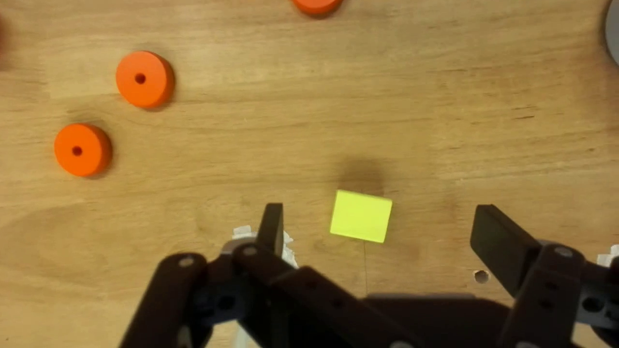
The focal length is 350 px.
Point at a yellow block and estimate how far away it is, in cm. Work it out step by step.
Location: (361, 216)
Edge pixels: (333, 210), (388, 221)
Span in the image = √((388 - 333)² + (221 - 210)²) = 56 px
True span ≈ 3.5 cm
Depth = focal length · true span / span in the image = 350 · 3.5 / 56 = 21.9 cm
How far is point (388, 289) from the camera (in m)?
0.255
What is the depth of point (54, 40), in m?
0.247
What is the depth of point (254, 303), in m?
0.117
